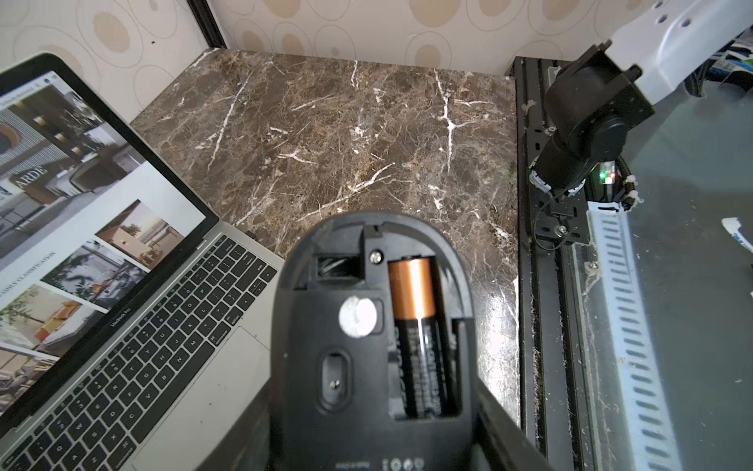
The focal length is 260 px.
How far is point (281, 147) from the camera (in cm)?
45.1
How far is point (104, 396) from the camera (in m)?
0.268
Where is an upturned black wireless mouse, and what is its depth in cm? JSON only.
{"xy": [354, 367], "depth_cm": 6.8}
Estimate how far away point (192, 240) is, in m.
0.345
